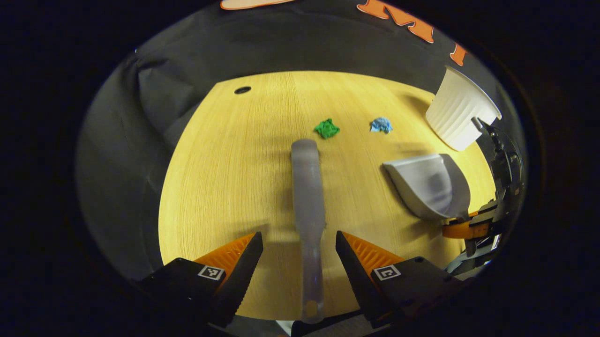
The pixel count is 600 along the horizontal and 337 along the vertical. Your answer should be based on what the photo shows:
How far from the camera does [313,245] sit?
138 mm

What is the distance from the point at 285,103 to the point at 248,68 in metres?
0.216

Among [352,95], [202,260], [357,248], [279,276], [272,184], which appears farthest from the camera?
[352,95]

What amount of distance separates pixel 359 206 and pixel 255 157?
0.623 ft

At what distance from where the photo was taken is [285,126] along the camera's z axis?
0.285 meters

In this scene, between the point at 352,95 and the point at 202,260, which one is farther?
the point at 352,95

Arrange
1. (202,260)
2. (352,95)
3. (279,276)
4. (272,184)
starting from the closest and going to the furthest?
(202,260)
(279,276)
(272,184)
(352,95)

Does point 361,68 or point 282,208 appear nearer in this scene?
point 282,208

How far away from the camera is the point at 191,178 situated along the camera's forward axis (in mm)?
220

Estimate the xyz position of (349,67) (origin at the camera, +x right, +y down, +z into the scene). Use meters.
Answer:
(0.169, -0.393, 0.365)

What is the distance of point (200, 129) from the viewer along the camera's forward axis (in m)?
0.287

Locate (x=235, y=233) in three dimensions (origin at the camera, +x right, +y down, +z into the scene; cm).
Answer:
(-9.0, 10.2, 17.6)

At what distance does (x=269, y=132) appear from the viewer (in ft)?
0.912

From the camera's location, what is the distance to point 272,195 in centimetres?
20.8

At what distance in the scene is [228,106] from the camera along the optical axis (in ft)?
1.081

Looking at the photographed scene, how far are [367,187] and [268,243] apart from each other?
0.171 meters

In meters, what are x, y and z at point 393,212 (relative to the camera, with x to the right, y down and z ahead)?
(0.147, 0.076, 0.189)

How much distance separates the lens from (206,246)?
6.33 inches

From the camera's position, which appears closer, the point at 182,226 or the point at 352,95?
the point at 182,226

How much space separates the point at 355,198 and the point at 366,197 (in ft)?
0.063

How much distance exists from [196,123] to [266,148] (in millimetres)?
232

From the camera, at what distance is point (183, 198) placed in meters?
0.198

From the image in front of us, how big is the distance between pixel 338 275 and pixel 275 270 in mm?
85
